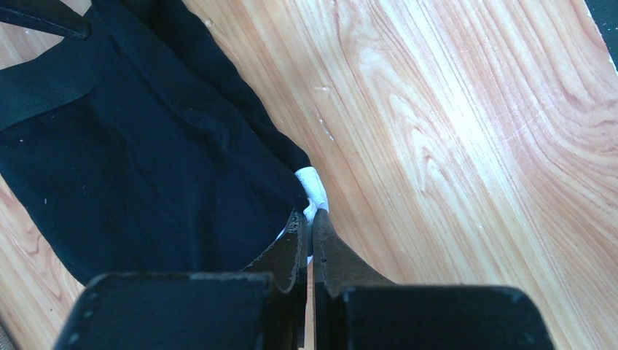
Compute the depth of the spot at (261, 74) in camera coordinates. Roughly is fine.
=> about 17 cm
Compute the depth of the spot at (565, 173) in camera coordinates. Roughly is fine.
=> about 14 cm
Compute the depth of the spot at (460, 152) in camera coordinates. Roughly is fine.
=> about 15 cm
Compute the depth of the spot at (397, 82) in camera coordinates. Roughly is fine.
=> about 15 cm
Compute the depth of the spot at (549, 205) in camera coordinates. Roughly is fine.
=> about 14 cm
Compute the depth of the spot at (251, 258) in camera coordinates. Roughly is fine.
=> about 18 cm
